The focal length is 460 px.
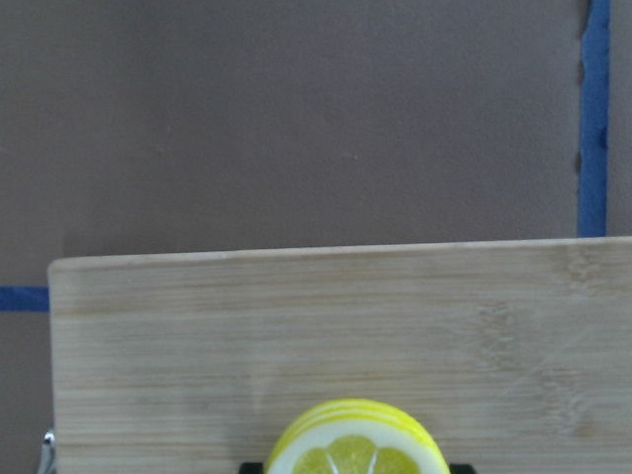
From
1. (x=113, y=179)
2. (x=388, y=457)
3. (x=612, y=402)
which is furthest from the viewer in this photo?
(x=113, y=179)

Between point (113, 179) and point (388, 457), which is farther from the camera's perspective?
point (113, 179)

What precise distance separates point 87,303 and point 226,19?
0.386 ft

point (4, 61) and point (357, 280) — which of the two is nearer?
point (357, 280)

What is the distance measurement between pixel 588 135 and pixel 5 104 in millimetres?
225

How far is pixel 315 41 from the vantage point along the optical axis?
174 millimetres

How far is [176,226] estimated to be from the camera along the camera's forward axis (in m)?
0.178

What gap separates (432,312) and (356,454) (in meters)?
0.053

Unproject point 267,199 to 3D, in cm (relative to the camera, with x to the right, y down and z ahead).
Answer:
(-1.8, -1.4, 17.5)

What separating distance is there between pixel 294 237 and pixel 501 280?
0.075 metres

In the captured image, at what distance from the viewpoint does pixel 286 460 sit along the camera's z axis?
0.408ft

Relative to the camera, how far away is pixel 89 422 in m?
0.162

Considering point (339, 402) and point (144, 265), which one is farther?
point (144, 265)

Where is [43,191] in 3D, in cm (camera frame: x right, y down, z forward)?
(-10.8, -1.8, 18.2)

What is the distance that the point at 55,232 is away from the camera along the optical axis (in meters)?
0.181

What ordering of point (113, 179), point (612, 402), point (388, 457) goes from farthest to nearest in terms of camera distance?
point (113, 179) > point (612, 402) > point (388, 457)

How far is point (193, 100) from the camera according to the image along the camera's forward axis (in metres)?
0.177

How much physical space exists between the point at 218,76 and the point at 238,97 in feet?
0.037

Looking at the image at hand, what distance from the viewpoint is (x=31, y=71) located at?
182 millimetres

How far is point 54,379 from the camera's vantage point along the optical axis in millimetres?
163

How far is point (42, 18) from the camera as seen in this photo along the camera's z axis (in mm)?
181

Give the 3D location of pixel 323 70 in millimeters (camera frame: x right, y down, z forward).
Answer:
(3, -63, 174)

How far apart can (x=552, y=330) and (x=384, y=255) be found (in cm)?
6.1
